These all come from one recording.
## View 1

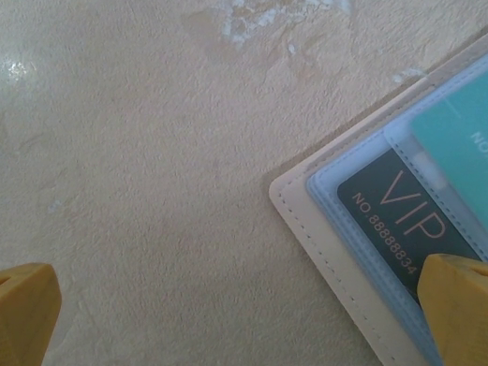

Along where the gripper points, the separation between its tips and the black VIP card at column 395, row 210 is 1.5 cm.
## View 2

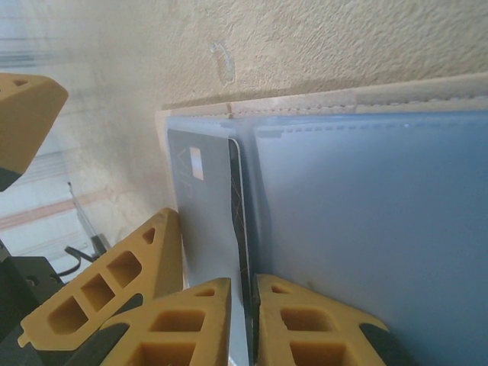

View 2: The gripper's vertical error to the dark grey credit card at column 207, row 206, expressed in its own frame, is 1.5 cm up.
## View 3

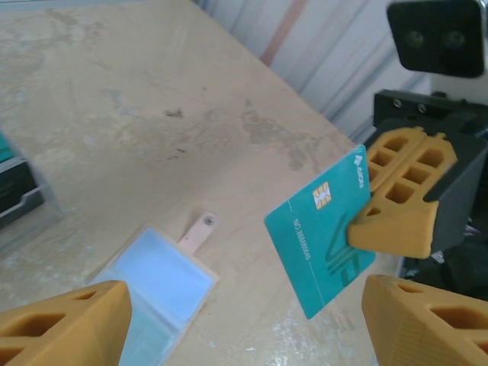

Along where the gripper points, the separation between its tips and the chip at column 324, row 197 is 4.0 cm.
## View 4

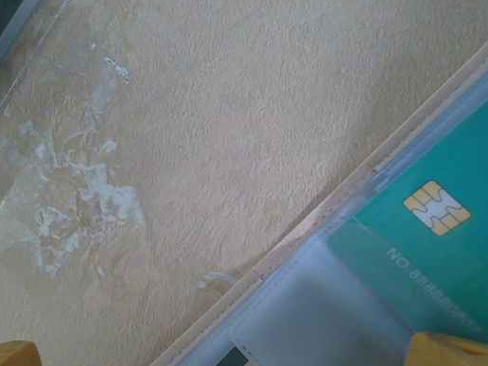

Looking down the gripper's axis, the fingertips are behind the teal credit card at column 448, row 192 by 1.0 cm.
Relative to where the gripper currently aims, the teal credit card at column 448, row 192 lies 5.3 cm right and 4.0 cm up.
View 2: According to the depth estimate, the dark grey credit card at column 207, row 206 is 10.9 cm from the camera.
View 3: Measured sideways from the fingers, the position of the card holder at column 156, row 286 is 8.9 cm left.
